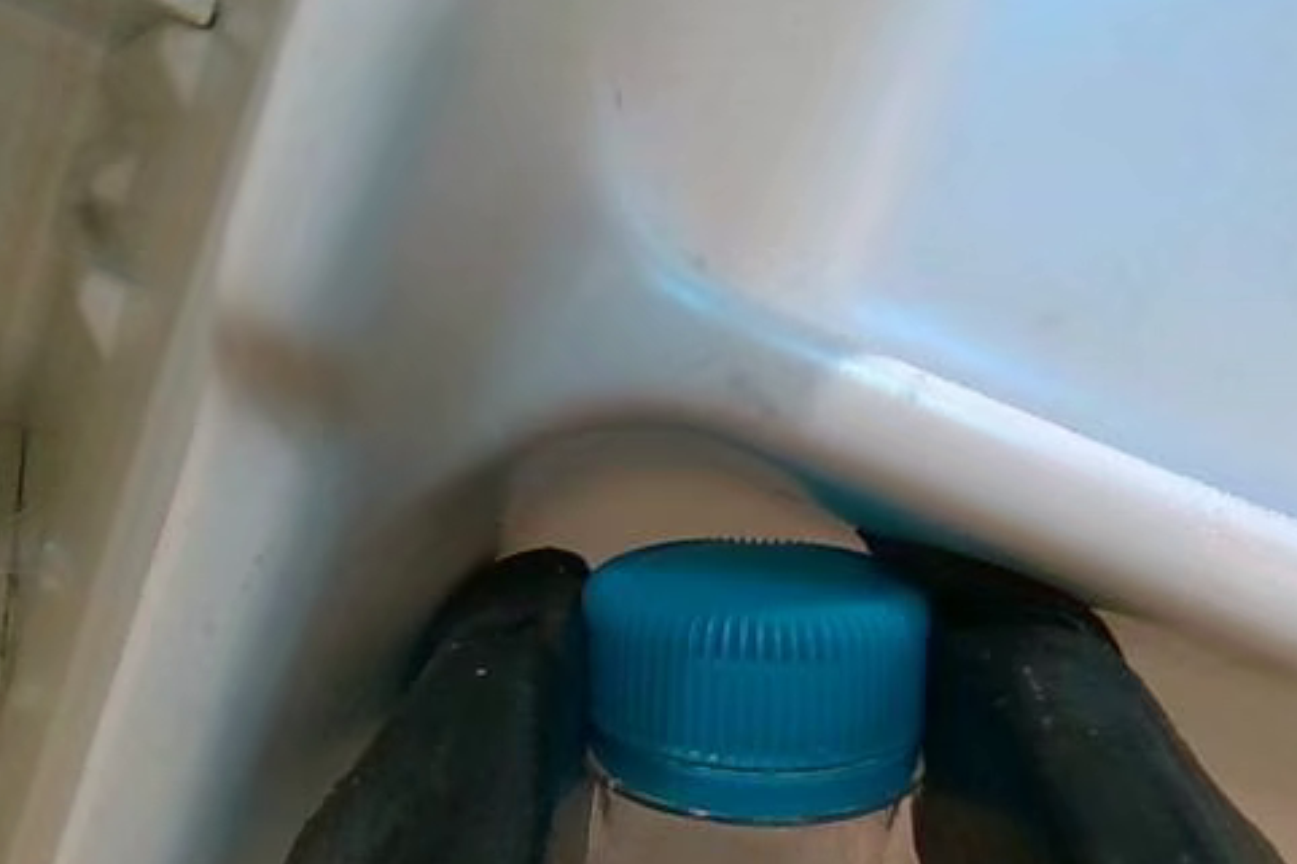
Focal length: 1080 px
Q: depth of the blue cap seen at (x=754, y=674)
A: 7.8 centimetres
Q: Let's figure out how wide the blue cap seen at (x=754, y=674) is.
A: 2.6 centimetres
